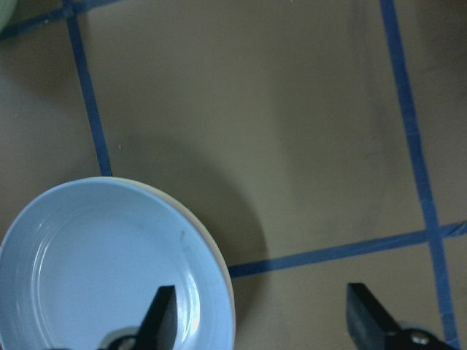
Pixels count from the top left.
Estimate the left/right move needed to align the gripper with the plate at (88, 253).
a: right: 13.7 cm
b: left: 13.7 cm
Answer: b
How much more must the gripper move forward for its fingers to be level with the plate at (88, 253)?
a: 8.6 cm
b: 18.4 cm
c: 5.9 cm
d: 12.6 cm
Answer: d
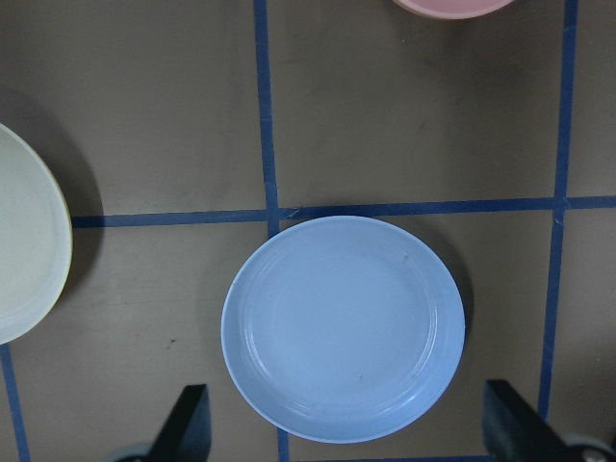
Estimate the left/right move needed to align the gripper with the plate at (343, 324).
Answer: Right: 1.6 cm.
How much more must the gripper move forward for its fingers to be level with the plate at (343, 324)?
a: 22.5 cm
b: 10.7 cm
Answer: a
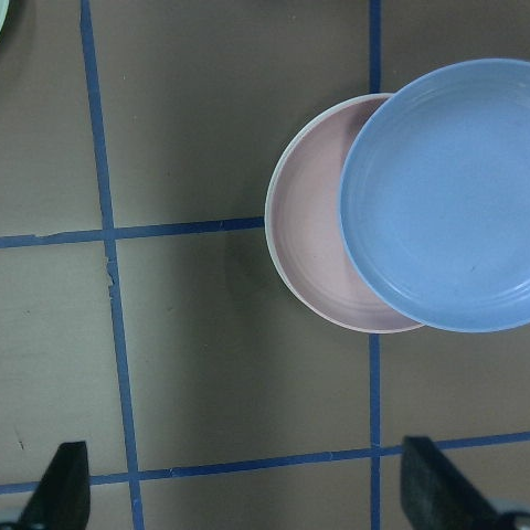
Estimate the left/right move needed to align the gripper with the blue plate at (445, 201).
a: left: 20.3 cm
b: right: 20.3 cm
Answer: b
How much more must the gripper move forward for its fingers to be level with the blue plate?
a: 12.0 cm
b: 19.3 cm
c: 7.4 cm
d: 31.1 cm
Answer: d
